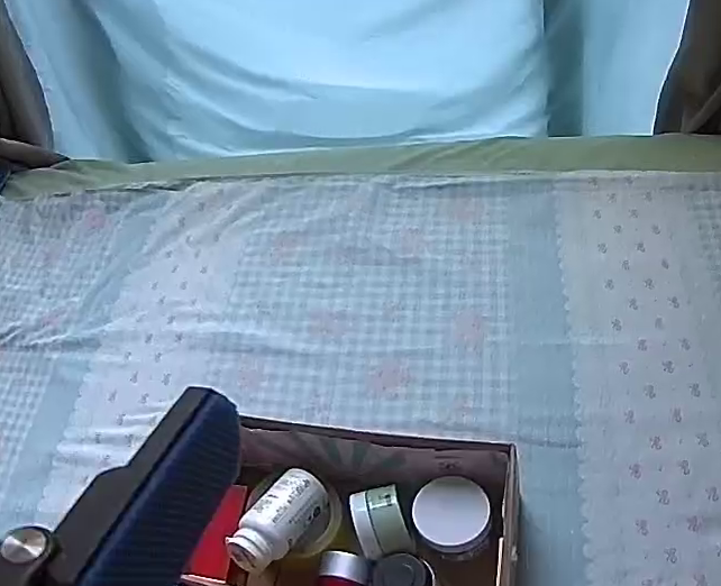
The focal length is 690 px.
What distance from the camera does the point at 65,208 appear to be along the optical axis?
1121mm

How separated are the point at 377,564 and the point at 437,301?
348mm

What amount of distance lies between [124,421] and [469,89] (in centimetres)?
83.9

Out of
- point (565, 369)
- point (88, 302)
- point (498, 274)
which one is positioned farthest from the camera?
point (88, 302)

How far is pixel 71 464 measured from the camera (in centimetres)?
77.8

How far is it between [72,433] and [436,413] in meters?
0.459

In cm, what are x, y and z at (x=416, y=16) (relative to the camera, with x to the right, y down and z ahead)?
(8.4, -47.5, 112.2)

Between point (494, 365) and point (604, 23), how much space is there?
0.677 meters

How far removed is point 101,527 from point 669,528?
612 mm

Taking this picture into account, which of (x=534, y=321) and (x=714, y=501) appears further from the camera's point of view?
(x=534, y=321)

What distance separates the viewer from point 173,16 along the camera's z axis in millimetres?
1207

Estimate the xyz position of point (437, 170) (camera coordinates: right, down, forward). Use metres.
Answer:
(0.111, -0.179, 0.990)

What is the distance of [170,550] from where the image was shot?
0.101m

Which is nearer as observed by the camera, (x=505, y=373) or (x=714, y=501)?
(x=714, y=501)

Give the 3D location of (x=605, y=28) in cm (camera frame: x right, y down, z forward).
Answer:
(41.1, -45.3, 106.5)

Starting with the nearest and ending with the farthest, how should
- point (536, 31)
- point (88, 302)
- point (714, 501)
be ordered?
1. point (714, 501)
2. point (88, 302)
3. point (536, 31)

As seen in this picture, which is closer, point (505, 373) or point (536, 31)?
point (505, 373)

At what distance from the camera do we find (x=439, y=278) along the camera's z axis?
2.787 ft

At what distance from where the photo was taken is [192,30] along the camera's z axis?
4.024 ft

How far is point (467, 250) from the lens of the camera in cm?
87.1

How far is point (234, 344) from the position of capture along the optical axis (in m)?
0.852

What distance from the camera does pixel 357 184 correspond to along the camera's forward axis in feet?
3.273

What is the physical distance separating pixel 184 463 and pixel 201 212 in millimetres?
960
